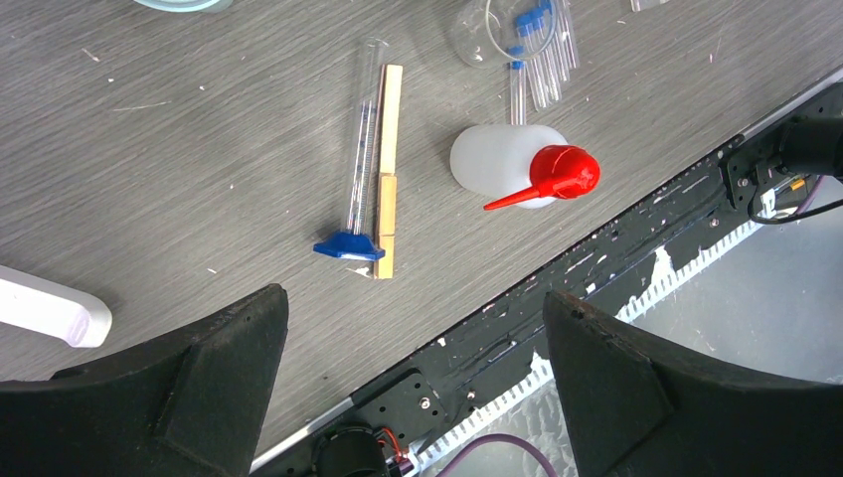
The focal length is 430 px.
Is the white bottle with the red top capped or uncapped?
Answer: It is capped, with its red spout top in place.
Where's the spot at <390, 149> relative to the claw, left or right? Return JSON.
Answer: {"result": "left"}
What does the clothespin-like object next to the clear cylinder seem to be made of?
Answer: It seems to be made of light-coloured wood.
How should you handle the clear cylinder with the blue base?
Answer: Grip it gently around its clear body, as it could crack or break if squeezed too hard.
